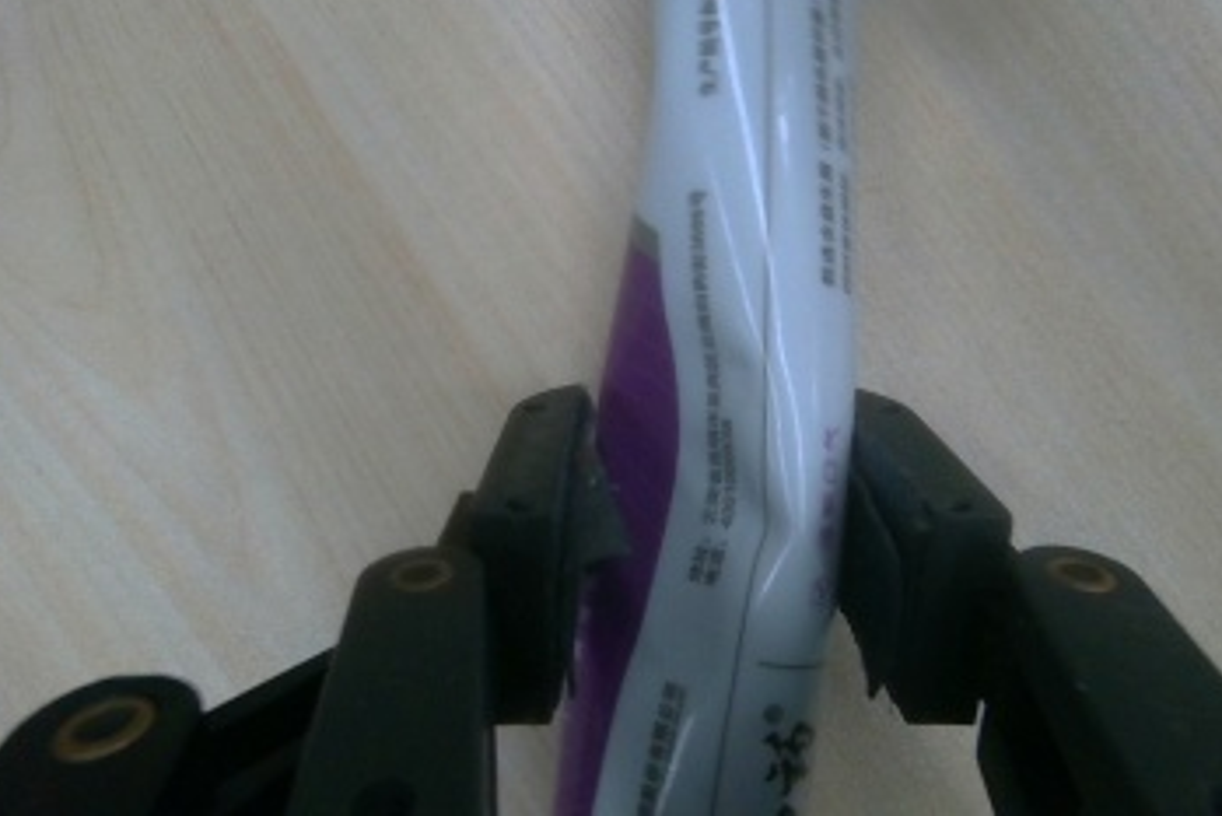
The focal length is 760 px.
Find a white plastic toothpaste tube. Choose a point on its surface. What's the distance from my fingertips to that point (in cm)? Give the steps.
Where the fingertips would meet: at (692, 439), depth ≈ 11.2 cm
White plastic toothpaste tube: at (730, 376), depth ≈ 7.4 cm
Ahead = object depth - fingertip depth = 7.4 - 11.2 = -3.8 cm
Right of the fingertips ≈ 0.1 cm
Down from the fingertips ≈ -0.8 cm
Straight-line distance = √(ahead² + right² + down²) = √((-3.8)² + 0.1² + (-0.8)²) = 3.9 cm
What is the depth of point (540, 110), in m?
0.122
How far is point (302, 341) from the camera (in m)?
0.120
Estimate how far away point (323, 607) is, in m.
0.117
